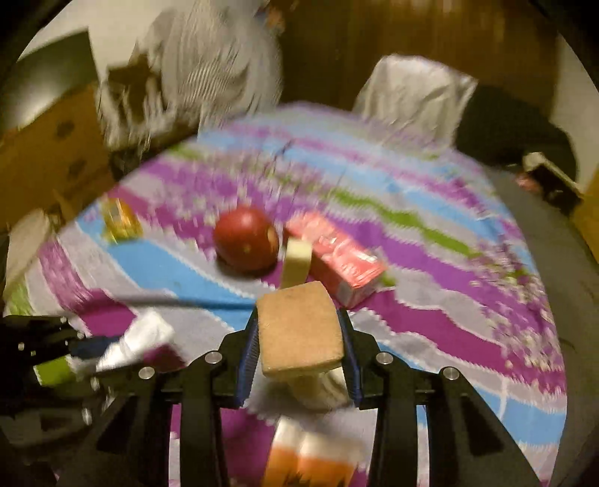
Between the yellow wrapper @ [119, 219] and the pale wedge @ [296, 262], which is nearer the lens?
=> pale wedge
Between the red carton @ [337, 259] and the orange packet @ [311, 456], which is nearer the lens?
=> orange packet
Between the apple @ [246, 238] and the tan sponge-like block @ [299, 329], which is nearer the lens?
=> tan sponge-like block
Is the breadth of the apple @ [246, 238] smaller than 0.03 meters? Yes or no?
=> no
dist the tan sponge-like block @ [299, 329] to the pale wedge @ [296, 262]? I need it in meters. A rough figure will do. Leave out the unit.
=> 0.12
